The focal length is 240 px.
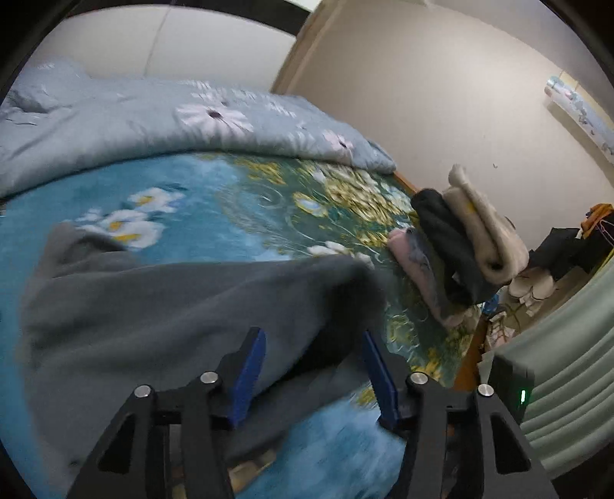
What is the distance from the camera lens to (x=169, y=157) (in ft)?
1.355

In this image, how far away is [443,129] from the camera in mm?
1606

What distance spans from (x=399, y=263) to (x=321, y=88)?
2.977 metres

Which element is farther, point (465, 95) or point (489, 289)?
point (465, 95)

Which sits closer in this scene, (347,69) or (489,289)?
(489,289)

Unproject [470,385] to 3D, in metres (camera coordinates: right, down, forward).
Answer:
(0.890, 0.640, 0.965)

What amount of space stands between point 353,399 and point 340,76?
3.139 meters

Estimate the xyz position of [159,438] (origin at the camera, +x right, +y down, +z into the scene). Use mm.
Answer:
(-48, 54, 50)

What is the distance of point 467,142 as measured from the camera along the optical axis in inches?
58.53

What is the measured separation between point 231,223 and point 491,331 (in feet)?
5.702

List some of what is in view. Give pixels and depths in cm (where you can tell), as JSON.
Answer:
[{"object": "blue floral blanket", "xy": [214, 231], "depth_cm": 34.2}, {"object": "pale flowered quilt", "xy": [153, 123], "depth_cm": 36.8}, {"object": "dark grey garment", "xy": [172, 306]}]

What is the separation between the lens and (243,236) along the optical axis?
36.0 cm

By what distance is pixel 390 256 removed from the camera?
1.654 ft

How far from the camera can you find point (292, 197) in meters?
0.496

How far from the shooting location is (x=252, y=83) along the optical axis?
1.362 meters

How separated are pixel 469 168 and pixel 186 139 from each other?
2100 mm

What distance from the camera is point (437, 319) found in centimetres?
43.2

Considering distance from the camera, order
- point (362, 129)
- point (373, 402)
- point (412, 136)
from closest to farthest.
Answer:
point (373, 402), point (412, 136), point (362, 129)
